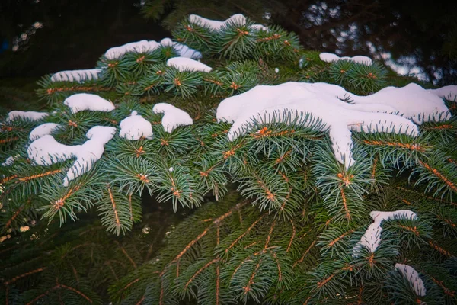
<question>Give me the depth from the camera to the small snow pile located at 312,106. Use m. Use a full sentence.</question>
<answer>In camera coordinates, the small snow pile located at 312,106 has a depth of 0.592 m.</answer>
